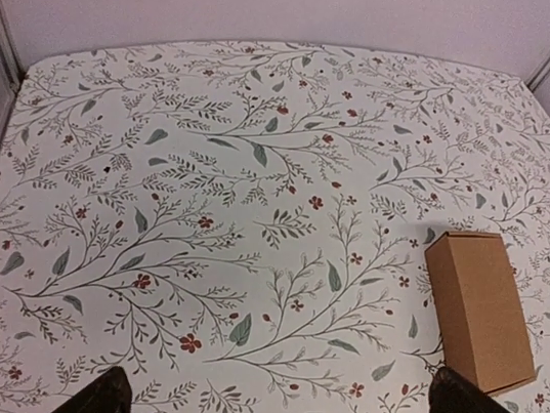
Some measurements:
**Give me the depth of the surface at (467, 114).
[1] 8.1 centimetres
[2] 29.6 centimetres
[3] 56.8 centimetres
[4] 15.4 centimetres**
[3]

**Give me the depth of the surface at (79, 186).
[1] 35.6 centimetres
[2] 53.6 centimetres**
[1]

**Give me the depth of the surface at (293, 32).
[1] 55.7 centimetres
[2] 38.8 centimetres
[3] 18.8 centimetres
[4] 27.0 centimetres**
[1]

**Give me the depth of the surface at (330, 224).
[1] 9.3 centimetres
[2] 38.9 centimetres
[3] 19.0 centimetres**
[2]

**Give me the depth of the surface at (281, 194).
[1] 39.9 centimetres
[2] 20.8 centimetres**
[1]

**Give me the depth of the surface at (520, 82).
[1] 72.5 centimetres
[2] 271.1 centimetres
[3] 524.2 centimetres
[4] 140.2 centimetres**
[1]

